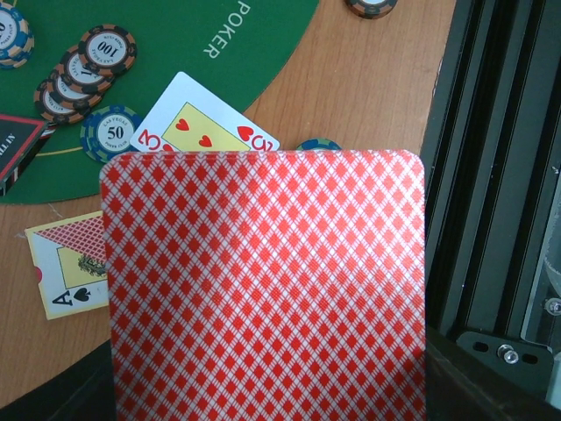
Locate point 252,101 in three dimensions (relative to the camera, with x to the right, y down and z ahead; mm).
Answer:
(-18, -81, 249)

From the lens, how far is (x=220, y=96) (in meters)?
0.250

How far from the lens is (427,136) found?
25.7 cm

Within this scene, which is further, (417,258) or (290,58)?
(290,58)

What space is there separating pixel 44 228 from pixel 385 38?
276mm

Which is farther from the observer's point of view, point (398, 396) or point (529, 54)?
point (529, 54)

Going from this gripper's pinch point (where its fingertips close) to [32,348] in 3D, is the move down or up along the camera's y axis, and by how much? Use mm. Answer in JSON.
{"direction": "down", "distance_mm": 68}

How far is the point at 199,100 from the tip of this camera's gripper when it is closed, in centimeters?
19.6

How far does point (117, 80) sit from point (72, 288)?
15.2 cm

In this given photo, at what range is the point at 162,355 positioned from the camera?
68 millimetres

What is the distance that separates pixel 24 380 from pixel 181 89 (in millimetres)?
245

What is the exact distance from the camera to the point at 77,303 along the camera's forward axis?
0.762 ft

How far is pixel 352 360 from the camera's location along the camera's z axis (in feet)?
0.240

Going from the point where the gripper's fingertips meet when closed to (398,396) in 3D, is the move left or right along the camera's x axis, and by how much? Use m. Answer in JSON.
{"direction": "right", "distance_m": 0.025}

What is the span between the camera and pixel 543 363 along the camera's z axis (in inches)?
9.32

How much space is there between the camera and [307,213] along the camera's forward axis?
7.1 cm

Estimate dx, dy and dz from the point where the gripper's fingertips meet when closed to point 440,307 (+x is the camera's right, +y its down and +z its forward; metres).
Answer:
(0.120, 0.036, 0.156)

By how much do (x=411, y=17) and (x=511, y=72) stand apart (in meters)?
0.084

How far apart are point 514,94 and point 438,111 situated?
0.054m

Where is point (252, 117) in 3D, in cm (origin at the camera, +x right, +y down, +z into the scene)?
(-1.8, -7.0, 25.1)

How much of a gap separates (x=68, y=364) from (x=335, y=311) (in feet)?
0.863

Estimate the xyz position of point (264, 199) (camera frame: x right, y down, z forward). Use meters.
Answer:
(-0.003, -0.003, 0.070)

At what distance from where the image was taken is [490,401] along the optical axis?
53 millimetres

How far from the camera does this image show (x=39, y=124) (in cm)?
24.3
